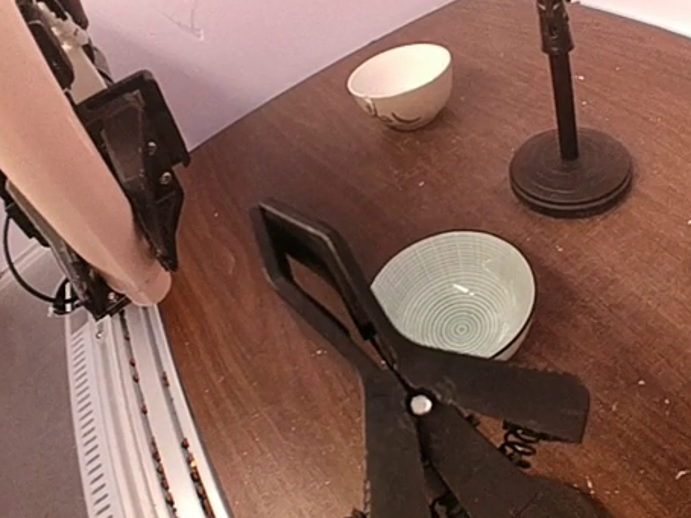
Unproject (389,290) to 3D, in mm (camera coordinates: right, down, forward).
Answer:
(30, 22, 349)

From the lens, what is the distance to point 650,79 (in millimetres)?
478

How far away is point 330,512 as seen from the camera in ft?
1.01

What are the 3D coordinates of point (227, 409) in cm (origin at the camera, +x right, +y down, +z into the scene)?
(-9.6, 11.9, 39.5)

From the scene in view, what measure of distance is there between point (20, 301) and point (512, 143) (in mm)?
684

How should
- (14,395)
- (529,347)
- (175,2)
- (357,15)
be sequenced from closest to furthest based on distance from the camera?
(529,347), (14,395), (175,2), (357,15)

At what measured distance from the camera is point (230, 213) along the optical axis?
0.58m

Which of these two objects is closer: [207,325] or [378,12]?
[207,325]

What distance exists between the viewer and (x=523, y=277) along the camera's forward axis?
311 mm

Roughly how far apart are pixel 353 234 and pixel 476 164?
13.7 centimetres

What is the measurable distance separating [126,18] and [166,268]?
1.994ft

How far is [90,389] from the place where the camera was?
1.536 feet

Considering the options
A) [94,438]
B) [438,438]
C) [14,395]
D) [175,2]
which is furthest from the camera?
[175,2]

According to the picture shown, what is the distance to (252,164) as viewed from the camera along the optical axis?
2.088 feet

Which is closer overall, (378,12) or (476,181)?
(476,181)

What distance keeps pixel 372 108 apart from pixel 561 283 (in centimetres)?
27.9

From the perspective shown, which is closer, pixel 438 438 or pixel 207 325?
pixel 438 438

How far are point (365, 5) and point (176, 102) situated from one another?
0.35m

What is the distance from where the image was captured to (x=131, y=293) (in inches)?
8.76

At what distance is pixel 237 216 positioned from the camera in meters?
0.57

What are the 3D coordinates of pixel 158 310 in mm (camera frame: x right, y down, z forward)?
(-195, 53, 514)

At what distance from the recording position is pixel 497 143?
492 mm

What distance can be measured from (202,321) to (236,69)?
45.9cm
